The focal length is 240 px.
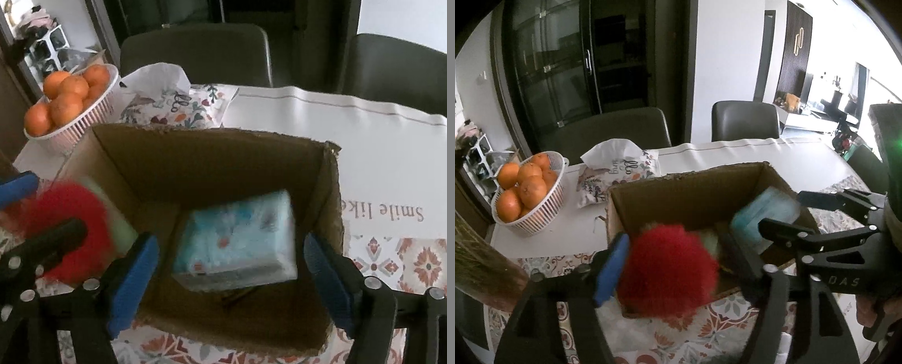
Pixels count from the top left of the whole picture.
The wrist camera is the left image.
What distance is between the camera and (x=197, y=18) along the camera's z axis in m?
1.181

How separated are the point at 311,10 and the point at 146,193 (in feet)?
4.558

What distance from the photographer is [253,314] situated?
236mm

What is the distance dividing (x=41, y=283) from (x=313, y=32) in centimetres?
161.7

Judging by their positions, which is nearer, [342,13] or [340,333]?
[340,333]

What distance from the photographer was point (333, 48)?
1226mm

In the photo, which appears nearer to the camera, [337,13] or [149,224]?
[149,224]

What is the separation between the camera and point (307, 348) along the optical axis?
0.099 meters

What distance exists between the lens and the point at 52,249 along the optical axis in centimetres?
9.5

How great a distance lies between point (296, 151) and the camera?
0.599 feet

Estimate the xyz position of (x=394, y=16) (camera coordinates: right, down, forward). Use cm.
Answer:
(84.4, -80.3, 76.2)

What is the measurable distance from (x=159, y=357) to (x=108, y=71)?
1.861ft

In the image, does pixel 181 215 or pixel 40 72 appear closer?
pixel 181 215

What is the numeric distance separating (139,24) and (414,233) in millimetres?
1700

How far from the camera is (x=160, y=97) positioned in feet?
1.242

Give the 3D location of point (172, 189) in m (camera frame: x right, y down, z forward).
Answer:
(-0.059, 0.009, 0.280)

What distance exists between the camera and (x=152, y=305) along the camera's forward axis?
254 millimetres
